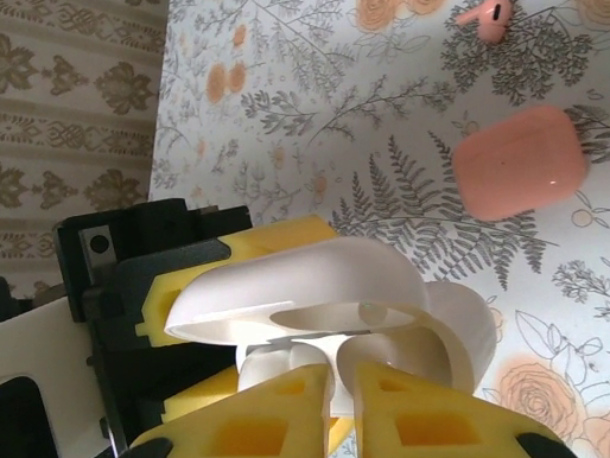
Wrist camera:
Q1. The spot at pixel (372,453) vs the spot at pixel (602,152), which is nearer the lens?
A1. Between the spot at pixel (372,453) and the spot at pixel (602,152), the lens is nearest to the spot at pixel (372,453).

Q2. Distance of the spot at pixel (271,422) from the lens, in centimetres?
A2. Relative to the camera, the spot at pixel (271,422) sits at a depth of 7.3 centimeters.

Q3. Tell me the distance between the camera and the spot at pixel (154,63). I need it in centimetres.
A3. The distance between the lens and the spot at pixel (154,63) is 63.5 centimeters.

Q4. Which lies at the greater depth: the spot at pixel (468,45) or the spot at pixel (23,452)?
A4. Out of the spot at pixel (468,45) and the spot at pixel (23,452), the one further from the camera is the spot at pixel (468,45).

Q5. Does the spot at pixel (341,208) fall at a range of less than 10 centimeters from the camera? True or false?
A5. false

Q6. I'd like to know the distance between the spot at pixel (154,63) and the spot at pixel (602,152). I need it in centimetres.
A6. distance from the spot at pixel (154,63) to the spot at pixel (602,152) is roughly 58.8 centimeters

